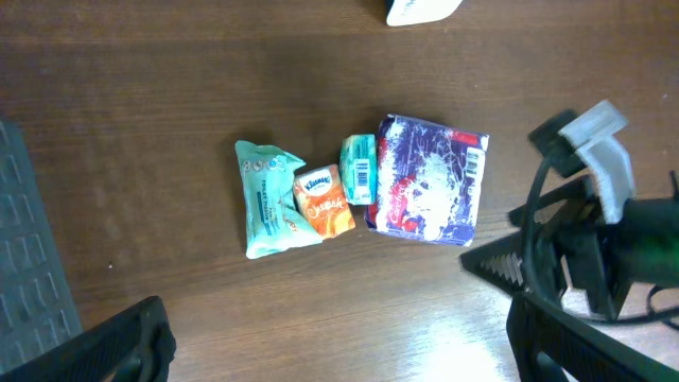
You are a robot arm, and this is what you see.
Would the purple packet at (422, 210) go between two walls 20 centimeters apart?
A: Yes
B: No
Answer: A
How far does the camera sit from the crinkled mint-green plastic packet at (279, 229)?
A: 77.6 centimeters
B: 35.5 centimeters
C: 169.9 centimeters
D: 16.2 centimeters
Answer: B
